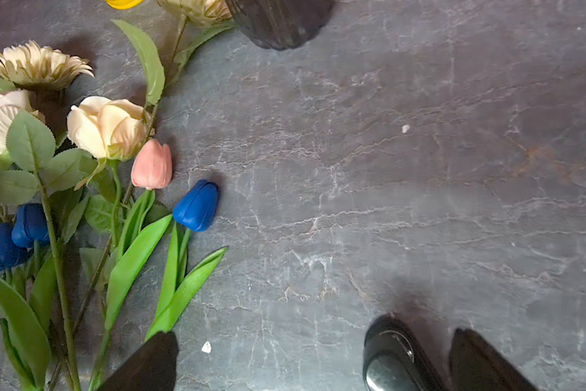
I'm trying to aim at the cream sunflower at (38, 67) — tell me the sideways and up/down shift. Measure in cm. -> left: 31 cm; up: 1 cm
how far left or right do the fingers have to go to be in line with the pink tulip at (151, 175)
Measure in cm. -> left: 15 cm
Estimate the straight-line distance from the gripper tips to the stem at (44, 200). Measure in cm. -> 37 cm
What direction, left or right, puts the gripper in line with the blue tulip at (193, 212)? -> left
Quick check: fingertips to the cream sunflower at (38, 67), along the approach axis, how far (cm)? -> 32 cm
how far away is the blue tulip at (193, 212) from the camera in this shot
Measure in cm. -> 29 cm
What is the projected distance from the fingertips to the pink tulip at (151, 175) along the approach direction (cm)? -> 22 cm
